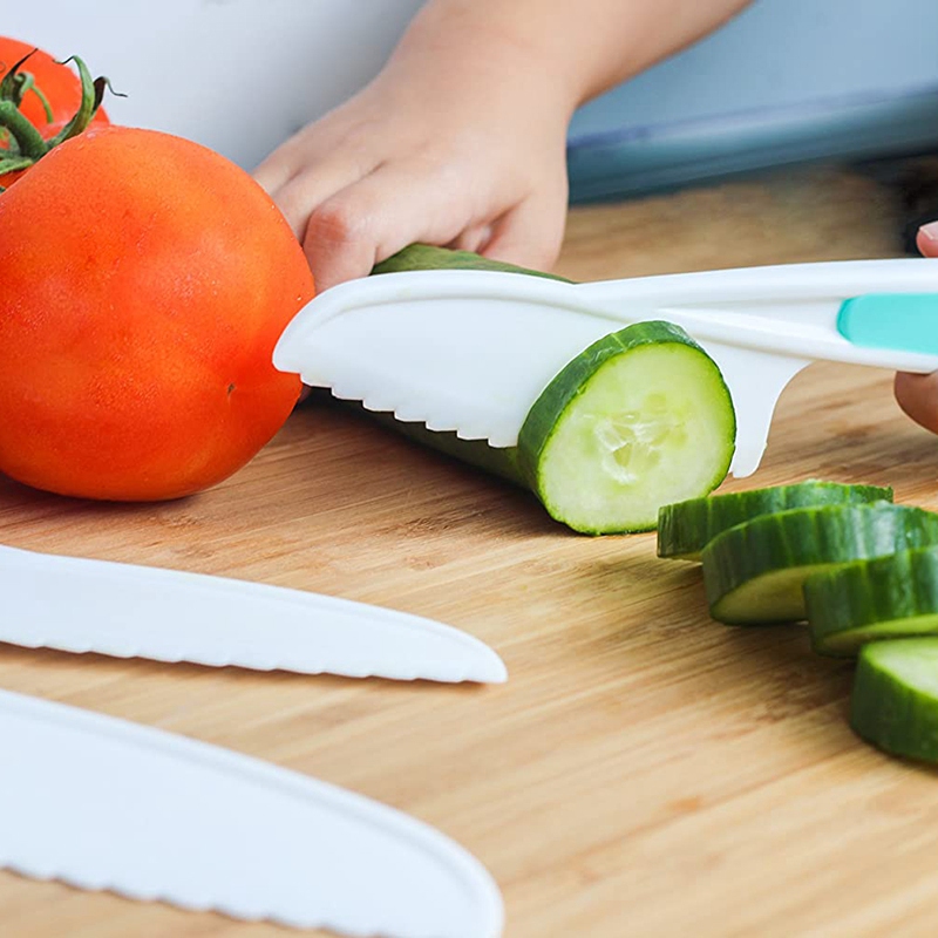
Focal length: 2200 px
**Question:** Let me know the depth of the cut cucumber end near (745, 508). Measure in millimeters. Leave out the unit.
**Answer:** 403

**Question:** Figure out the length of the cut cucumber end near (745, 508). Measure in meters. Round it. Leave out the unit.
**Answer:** 0.04

